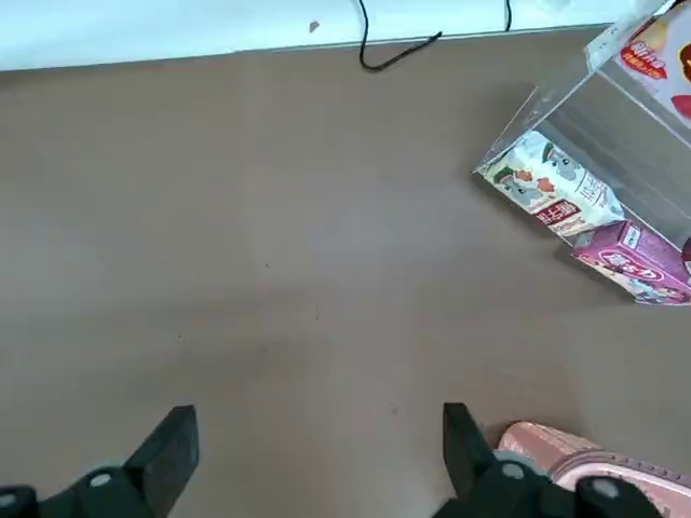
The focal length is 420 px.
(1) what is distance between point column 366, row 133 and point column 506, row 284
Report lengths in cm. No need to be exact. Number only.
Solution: 30
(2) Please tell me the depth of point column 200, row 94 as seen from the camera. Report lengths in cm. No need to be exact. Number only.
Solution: 58
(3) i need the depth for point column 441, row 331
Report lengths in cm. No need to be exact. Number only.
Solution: 60
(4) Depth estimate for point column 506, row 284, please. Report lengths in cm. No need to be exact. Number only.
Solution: 61
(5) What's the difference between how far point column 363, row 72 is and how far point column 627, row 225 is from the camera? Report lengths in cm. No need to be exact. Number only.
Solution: 10
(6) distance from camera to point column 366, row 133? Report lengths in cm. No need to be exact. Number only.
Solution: 59
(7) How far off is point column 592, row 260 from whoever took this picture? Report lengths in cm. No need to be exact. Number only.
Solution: 55
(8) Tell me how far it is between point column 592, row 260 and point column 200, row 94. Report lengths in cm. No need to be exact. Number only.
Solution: 58
